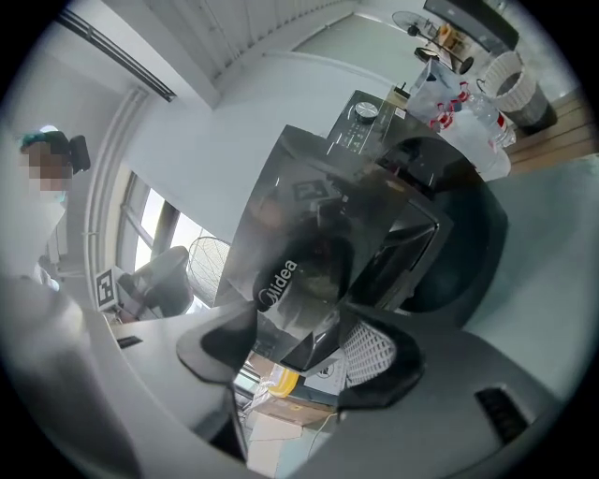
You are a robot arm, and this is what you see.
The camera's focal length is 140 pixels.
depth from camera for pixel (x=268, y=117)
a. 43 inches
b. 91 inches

a

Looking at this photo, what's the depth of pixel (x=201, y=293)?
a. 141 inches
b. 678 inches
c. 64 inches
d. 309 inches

c

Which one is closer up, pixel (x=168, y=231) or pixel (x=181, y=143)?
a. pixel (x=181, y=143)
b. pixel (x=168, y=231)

a

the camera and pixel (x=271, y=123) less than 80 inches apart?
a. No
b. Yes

b

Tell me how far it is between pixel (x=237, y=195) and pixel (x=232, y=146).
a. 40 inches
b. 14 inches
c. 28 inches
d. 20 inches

d

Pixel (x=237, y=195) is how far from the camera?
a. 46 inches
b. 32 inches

a

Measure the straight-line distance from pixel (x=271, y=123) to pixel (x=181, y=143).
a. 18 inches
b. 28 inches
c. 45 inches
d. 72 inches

c

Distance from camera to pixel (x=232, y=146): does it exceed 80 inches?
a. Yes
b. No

b

